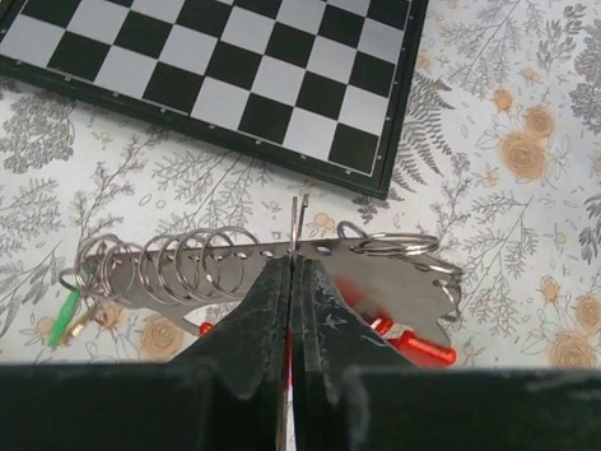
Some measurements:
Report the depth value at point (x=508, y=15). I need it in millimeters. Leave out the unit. 521
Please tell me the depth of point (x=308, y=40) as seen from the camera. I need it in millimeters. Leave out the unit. 440
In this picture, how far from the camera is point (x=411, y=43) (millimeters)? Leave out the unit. 460
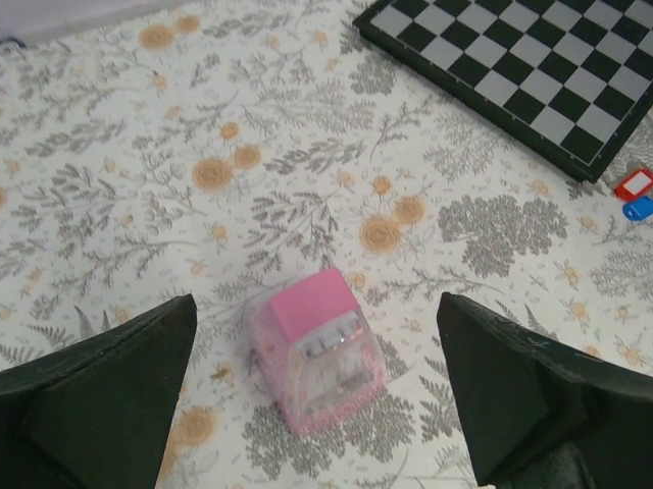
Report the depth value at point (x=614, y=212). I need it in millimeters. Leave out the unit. 450
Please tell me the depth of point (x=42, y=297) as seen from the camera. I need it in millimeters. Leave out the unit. 400
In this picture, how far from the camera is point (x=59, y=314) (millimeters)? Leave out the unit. 395
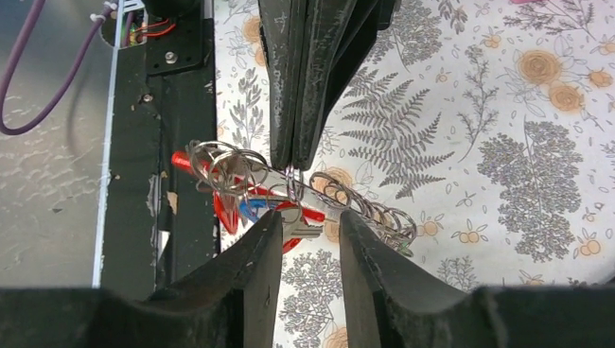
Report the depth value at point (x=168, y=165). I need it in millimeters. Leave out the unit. 435
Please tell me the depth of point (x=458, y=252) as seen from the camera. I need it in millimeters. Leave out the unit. 355
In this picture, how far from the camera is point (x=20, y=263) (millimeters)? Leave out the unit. 426
